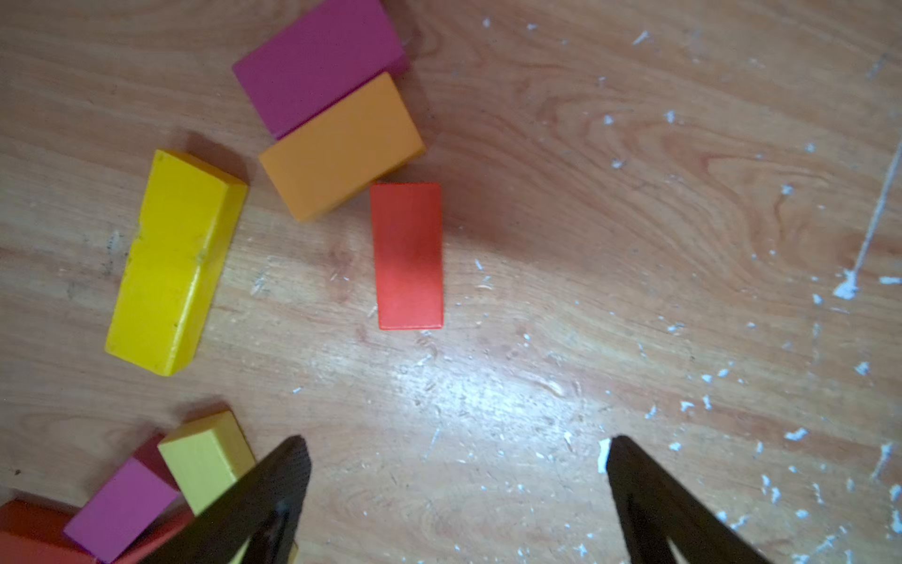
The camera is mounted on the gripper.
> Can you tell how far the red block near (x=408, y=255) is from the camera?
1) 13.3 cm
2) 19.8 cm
1)
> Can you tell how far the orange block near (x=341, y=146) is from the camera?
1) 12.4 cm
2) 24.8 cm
1)
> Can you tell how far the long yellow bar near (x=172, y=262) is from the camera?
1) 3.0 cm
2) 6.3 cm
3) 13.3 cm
3)
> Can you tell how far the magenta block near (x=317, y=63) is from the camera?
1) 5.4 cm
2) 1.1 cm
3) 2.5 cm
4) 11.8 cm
4)
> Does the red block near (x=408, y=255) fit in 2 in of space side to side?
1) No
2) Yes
2)
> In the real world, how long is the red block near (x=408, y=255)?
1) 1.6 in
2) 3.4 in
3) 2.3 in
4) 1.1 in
3)
